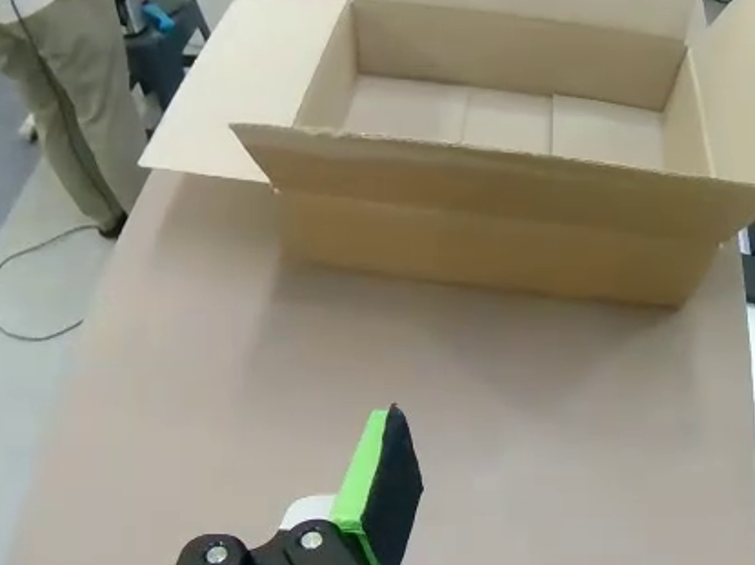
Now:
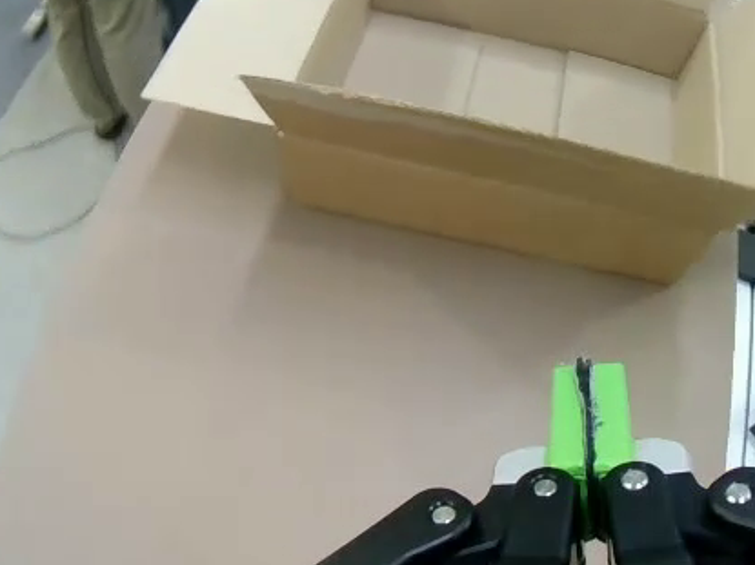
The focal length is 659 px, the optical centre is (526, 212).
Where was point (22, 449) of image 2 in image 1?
[39, 521]
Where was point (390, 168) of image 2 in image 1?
[387, 213]
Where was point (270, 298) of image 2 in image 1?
[279, 357]
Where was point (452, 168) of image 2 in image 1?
[447, 205]
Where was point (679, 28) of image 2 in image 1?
[660, 60]
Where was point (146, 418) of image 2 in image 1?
[162, 483]
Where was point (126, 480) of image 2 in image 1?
[145, 546]
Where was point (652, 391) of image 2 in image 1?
[673, 414]
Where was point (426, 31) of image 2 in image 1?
[413, 89]
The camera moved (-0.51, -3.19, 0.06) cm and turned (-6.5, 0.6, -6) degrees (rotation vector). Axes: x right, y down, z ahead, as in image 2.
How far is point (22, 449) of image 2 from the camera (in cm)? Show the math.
Same point in image 1: (39, 521)
Lens distortion: too large to triangulate
Depth ~ 40.0 cm
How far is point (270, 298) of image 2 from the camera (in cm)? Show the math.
Same point in image 1: (279, 357)
Lens distortion: too large to triangulate
Depth ~ 51.2 cm
